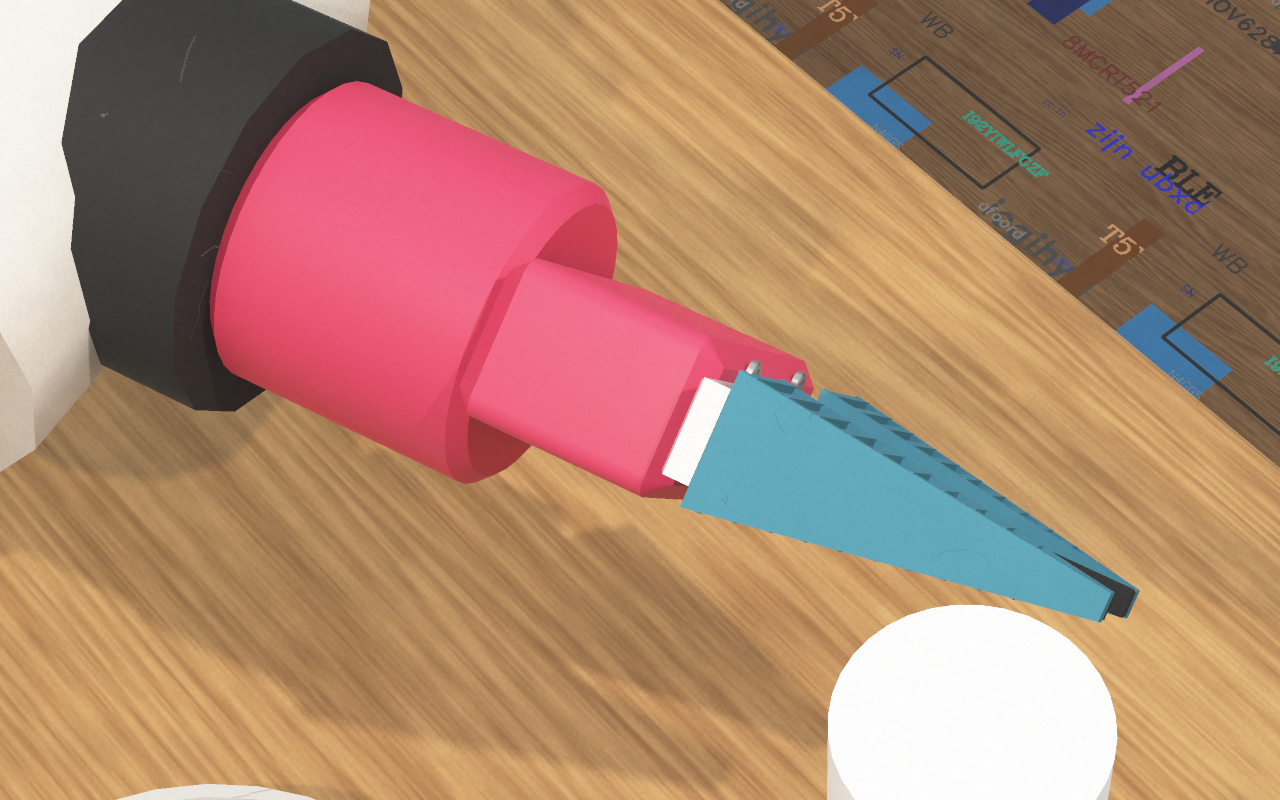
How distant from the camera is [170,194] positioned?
553mm

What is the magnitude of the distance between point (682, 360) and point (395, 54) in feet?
0.930

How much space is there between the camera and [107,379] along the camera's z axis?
730 mm

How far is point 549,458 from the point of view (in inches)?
27.99

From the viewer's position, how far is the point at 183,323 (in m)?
0.564

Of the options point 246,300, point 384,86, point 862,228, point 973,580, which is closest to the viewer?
point 973,580

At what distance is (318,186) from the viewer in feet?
1.826

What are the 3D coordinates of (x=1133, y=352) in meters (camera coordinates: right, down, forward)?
(0.116, -0.011, 0.722)

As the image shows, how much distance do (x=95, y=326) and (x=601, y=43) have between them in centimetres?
24.7

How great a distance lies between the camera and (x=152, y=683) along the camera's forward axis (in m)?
0.679

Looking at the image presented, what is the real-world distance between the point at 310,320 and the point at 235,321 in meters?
0.017

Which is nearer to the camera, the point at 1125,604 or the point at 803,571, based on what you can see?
the point at 1125,604

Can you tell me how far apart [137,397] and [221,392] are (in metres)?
0.140

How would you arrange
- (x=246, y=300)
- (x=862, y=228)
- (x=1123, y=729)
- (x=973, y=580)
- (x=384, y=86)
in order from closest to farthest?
(x=973, y=580)
(x=246, y=300)
(x=384, y=86)
(x=1123, y=729)
(x=862, y=228)

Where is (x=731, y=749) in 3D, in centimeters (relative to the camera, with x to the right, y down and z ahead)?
(2.0, 7.6, 66.3)

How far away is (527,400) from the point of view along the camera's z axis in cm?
53.4

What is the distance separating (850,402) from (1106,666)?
12.1 centimetres

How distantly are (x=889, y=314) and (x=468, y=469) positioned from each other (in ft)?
0.627

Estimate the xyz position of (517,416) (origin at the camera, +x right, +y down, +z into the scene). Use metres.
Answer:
(-0.021, 0.003, 0.534)

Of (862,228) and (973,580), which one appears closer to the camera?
(973,580)

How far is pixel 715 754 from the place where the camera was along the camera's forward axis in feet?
2.174

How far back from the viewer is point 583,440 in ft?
1.740
